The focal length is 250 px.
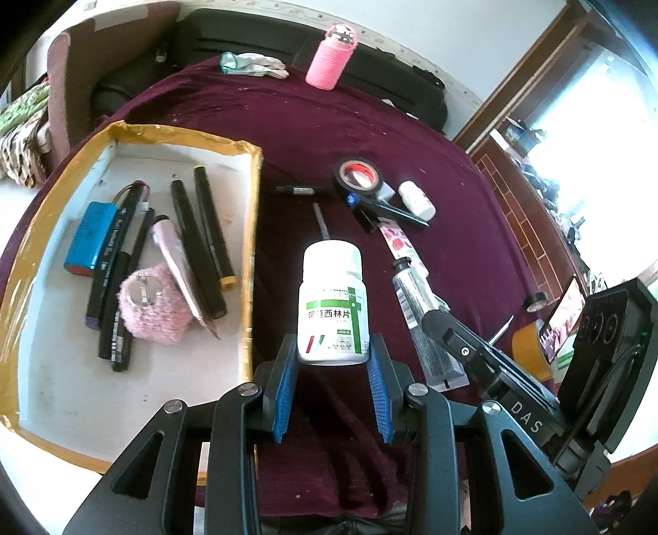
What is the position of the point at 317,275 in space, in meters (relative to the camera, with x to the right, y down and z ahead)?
(-0.006, -0.001, 0.115)

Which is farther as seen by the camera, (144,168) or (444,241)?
(444,241)

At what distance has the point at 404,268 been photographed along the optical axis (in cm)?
18.9

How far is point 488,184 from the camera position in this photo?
64.1 centimetres

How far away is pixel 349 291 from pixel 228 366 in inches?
4.14

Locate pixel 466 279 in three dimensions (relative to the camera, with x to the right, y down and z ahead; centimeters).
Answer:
(20.5, 0.2, 34.0)

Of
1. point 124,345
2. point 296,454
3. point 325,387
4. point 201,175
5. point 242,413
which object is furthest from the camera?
point 201,175

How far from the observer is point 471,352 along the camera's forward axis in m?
0.13

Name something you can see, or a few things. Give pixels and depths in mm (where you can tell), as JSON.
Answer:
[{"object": "shallow tray", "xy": [253, 214], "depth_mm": 183}, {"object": "patterned tube", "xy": [396, 240], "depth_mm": 289}, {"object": "blue battery pack", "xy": [87, 238]}, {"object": "white pill bottle", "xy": [333, 305], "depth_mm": 106}, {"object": "maroon cloth", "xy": [411, 135], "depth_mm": 552}, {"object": "small white bottle", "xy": [415, 198], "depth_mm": 335}]

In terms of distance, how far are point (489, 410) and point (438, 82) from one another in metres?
1.92

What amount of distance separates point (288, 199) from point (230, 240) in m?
0.09

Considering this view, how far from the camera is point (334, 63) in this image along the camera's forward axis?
44.4 centimetres

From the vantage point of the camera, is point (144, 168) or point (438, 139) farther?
point (438, 139)

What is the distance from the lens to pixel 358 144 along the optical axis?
0.40 m

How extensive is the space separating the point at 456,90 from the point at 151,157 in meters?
2.00

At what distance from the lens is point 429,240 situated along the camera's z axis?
34.1 cm

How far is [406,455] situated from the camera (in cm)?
17.1

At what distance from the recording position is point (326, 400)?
17.6 cm
